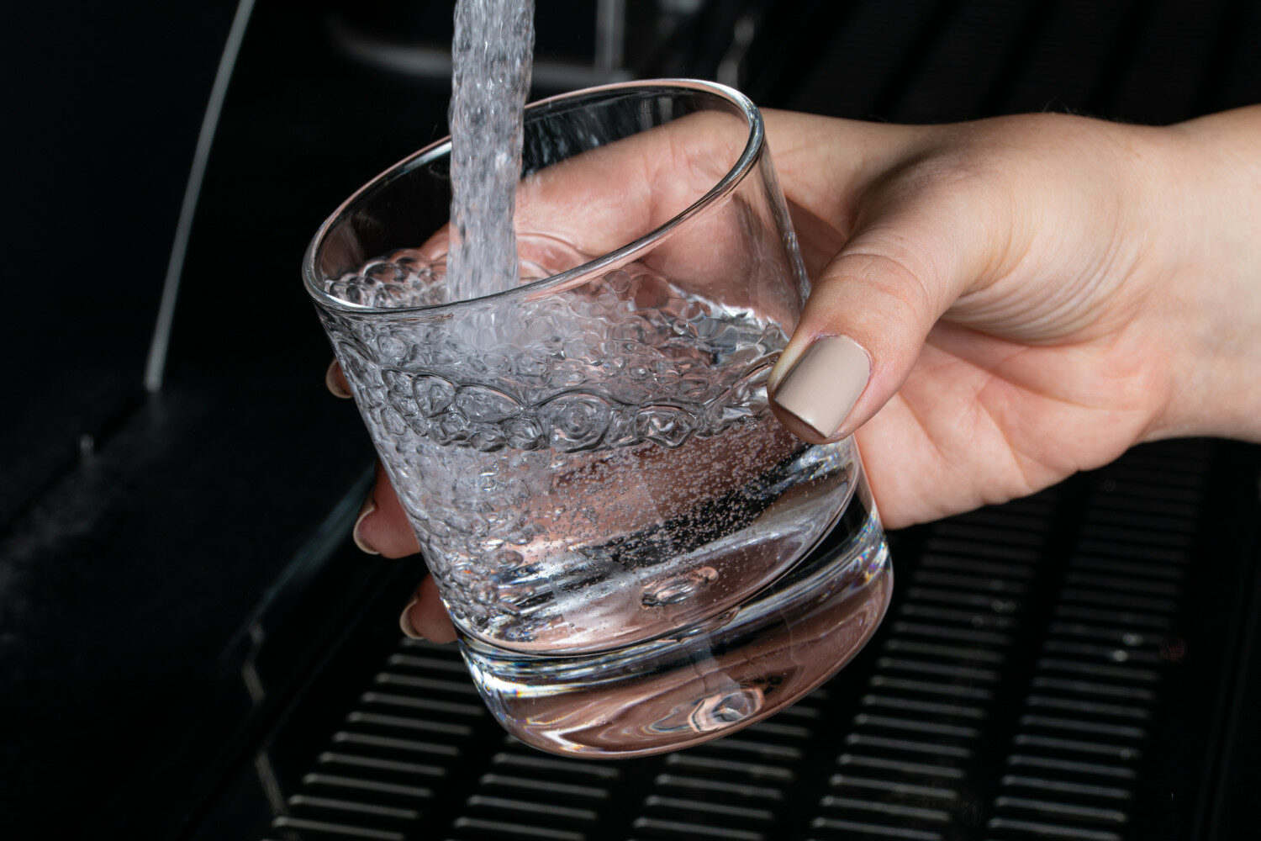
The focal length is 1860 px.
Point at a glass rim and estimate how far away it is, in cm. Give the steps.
Location: (575, 272)
Edge pixels: (303, 279), (764, 139)
Size in the image = √((764 - 303)² + (279 - 139)²) = 482 px
Actual size ≈ 7.5 cm
Distance from the camera = focal length × actual size / size in the image = 1860 × 7.5 / 482 = 28.9 cm
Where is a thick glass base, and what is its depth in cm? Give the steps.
Location: (699, 661)
Edge pixels: (506, 729), (888, 593)
Size in the image = √((888 - 506)² + (729 - 593)²) = 405 px
Actual size ≈ 7.1 cm
Distance from the camera = focal length × actual size / size in the image = 1860 × 7.1 / 405 = 32.6 cm
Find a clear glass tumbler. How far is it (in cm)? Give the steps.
Location: (612, 424)
Edge pixels: (526, 111), (703, 737)
Size in the image = √((703 - 526)² + (737 - 111)²) = 651 px
Actual size ≈ 10.9 cm
Distance from the camera = focal length × actual size / size in the image = 1860 × 10.9 / 651 = 31.1 cm
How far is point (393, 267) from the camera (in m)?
0.343
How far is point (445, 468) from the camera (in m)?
0.302
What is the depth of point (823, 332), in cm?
30.0
